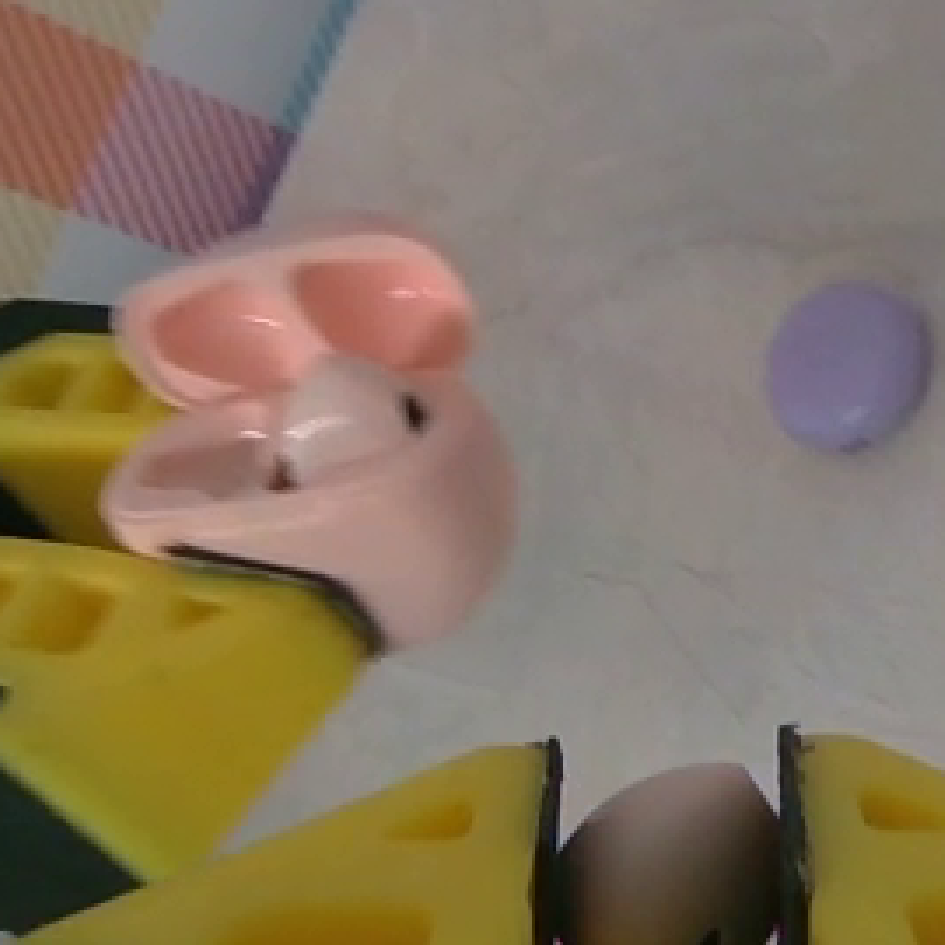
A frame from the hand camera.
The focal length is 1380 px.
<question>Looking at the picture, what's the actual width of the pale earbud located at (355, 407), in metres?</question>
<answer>0.011 metres</answer>
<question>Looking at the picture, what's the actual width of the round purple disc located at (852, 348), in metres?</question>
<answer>0.047 metres</answer>
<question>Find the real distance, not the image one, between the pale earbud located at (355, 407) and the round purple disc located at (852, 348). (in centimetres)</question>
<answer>25.0 centimetres</answer>
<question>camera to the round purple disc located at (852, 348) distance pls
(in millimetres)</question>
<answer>382 millimetres</answer>
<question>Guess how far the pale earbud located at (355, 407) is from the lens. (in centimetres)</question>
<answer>14.8 centimetres</answer>
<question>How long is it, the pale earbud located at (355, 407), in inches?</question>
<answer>0.6 inches</answer>
